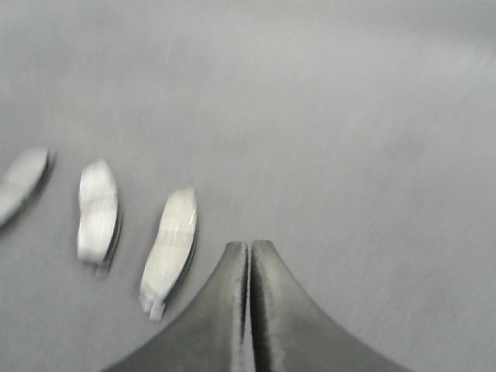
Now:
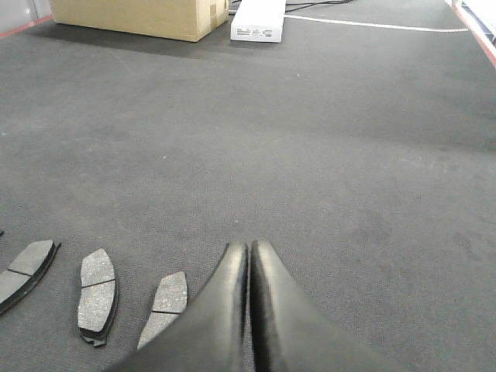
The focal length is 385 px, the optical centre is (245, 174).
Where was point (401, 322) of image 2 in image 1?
[433, 248]
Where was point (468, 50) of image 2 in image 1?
out of view
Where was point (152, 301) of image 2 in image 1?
[159, 219]
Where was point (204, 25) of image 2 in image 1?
out of view
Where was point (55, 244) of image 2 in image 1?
[50, 152]
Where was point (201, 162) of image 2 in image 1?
[212, 57]
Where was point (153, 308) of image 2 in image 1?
[161, 226]
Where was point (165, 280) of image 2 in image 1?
[173, 197]
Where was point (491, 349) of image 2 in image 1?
out of view
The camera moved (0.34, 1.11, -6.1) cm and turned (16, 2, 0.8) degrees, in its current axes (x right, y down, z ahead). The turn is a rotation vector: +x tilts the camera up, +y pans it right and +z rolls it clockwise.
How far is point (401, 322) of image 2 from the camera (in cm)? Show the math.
In image 1: (433, 248)
Lens distortion: small
With the camera's turn undone = (433, 248) rotated by (-16, -2, -0.8) degrees = (436, 364)
Shift in y = 364 − 322 = 42 px
Pixels from centre = 364 − 174 = 190 px
Depth = (focal length × move down − pixels from centre × move ahead) ÷ shift = (385 × 1.11 − 190 × (-6.1)) ÷ 42 = (427.35 − (-1159)) ÷ 42 = 1586.35 ÷ 42 = 37.8 cm
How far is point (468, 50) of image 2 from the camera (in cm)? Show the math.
In image 1: out of view, so can't triangulate
Depth ≈ 103.7 cm
